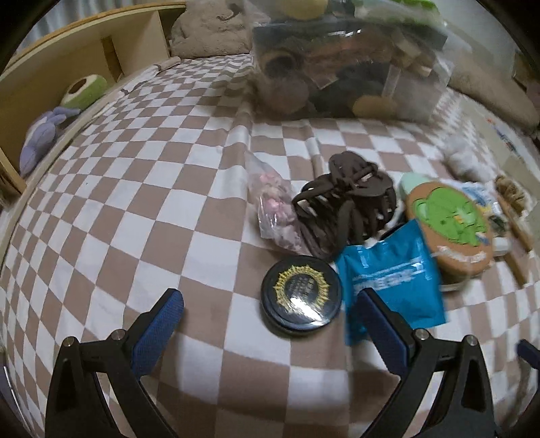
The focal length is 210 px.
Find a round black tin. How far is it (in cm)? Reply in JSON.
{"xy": [300, 300], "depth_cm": 11.0}
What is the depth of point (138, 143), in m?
0.23
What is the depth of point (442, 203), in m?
0.13
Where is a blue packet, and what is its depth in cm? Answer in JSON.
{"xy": [388, 280], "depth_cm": 10.0}
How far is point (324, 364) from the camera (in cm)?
10.0
